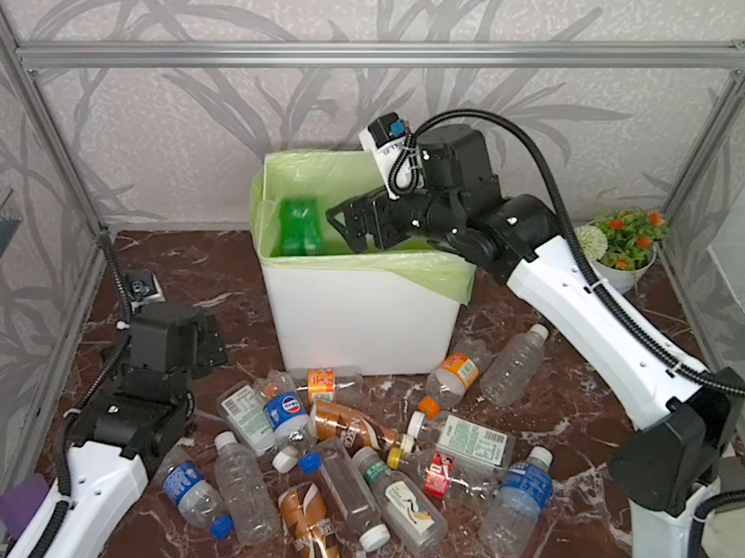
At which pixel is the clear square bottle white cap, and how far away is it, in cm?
(351, 488), 81.6 cm
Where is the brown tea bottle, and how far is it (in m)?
(330, 418), 0.898 m
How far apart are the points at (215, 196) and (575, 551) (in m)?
0.913
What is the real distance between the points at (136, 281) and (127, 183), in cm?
59.9
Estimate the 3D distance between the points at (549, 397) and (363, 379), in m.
0.311
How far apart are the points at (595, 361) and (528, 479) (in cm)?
35.4
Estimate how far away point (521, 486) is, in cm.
83.2
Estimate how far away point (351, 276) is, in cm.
78.9
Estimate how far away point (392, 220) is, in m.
0.701
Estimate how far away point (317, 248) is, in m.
0.902
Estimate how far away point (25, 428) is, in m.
1.009
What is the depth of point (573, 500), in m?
0.878
